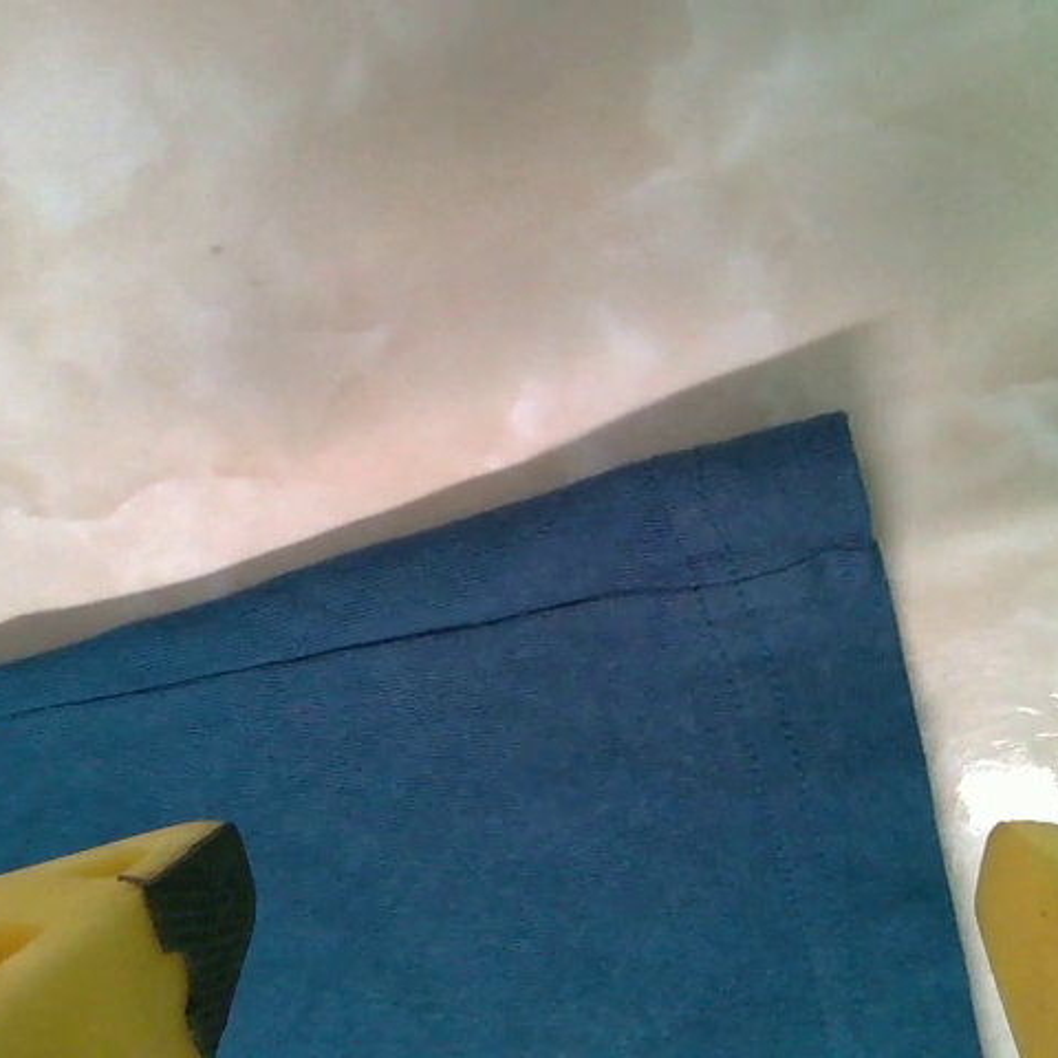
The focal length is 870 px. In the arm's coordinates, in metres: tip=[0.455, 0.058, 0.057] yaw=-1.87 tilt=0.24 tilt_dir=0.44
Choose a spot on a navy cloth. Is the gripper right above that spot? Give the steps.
Navy cloth: at (567, 770)
Spot straight below the gripper: (656, 690)
Gap right in the image ≈ -0.015 m
Gap up in the image ≈ -0.016 m
Image right, in the arm's axes = (cos(yaw), sin(yaw)) = (cos(-1.87), sin(-1.87)) = (-0.295, -0.956)
Image up, in the arm's axes = (-sin(yaw), cos(yaw)) = (0.956, -0.295)
Move = gap right × image right + gap up × image up = -0.015 × (-0.295, -0.956) + (-0.016) × (0.956, -0.295) = (-0.011, 0.019) m
New position = tip + move = (0.455, 0.058) + (-0.011, 0.019) = (0.444, 0.077) m
Length of the move = √((-0.011)² + 0.019²) = 0.022 m
Lined up (within 0.02 m)? 0.022 ≥ 0.02, so no
